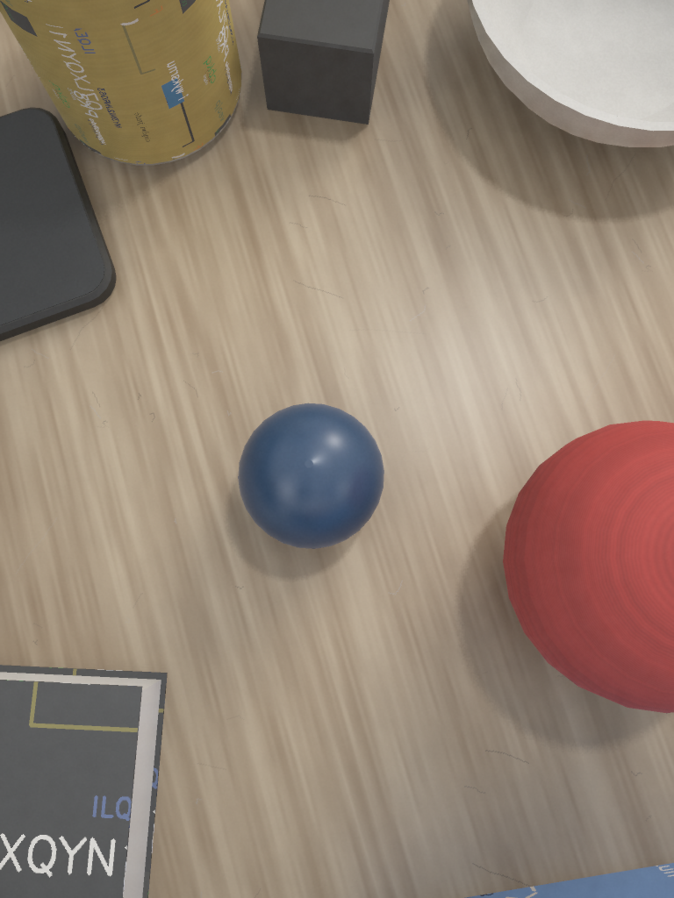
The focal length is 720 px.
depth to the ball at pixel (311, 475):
19.2cm
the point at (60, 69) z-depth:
20.7cm
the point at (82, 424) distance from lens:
23.8cm
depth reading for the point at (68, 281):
23.8cm
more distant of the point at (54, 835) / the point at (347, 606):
the point at (347, 606)
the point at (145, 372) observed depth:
24.1cm
